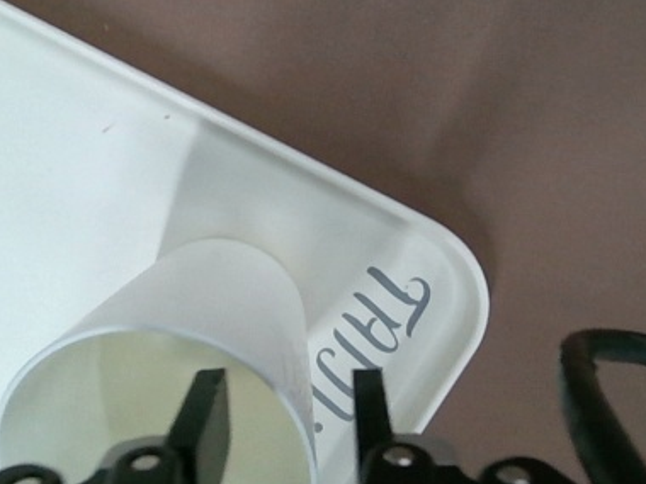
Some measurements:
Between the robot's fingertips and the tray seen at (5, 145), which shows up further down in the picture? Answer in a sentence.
The robot's fingertips are further down in the picture.
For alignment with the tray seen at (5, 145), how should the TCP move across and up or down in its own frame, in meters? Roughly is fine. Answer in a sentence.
The alignment correction needed for the tray seen at (5, 145) in the end effector's frame is 0.10m to the left and 0.06m up.
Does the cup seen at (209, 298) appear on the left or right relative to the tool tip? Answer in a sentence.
Relative to the gripper, the cup seen at (209, 298) is on the left.
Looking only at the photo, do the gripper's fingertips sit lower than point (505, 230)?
Yes.
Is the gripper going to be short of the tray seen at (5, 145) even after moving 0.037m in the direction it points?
yes
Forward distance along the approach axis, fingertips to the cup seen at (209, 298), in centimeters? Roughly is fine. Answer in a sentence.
Moving straight along its axis, the tool tip reaches the level of the cup seen at (209, 298) after 1cm.
